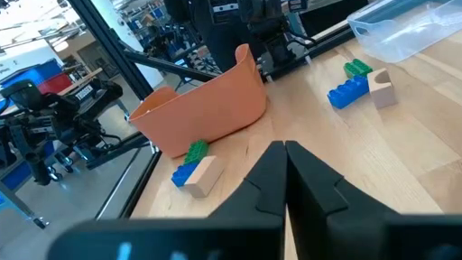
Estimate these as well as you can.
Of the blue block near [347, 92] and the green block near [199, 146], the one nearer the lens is the blue block.
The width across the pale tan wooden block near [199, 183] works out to 3.6 centimeters.
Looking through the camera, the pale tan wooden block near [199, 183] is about 43.1 centimeters away.
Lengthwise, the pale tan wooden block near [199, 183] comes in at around 6.7 centimeters.
